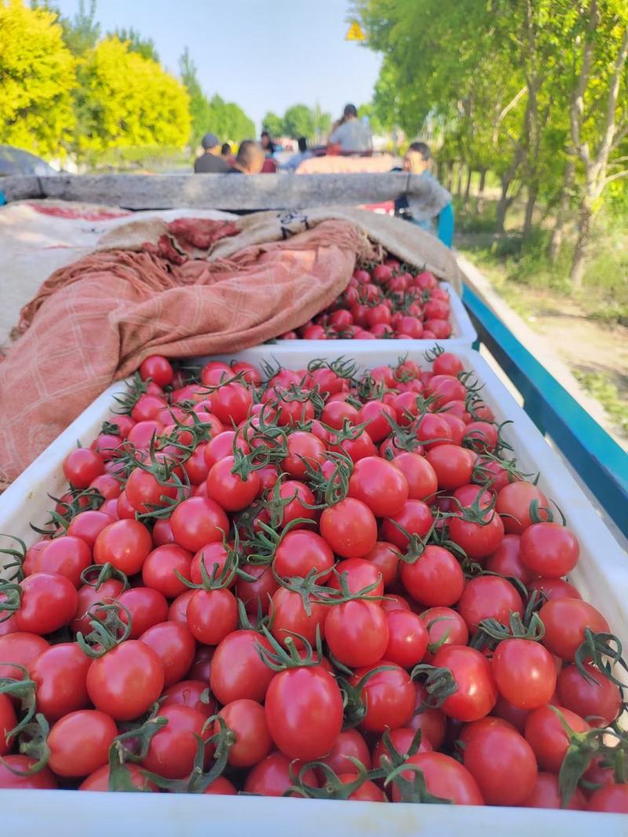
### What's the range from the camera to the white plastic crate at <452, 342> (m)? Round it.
0.78 meters

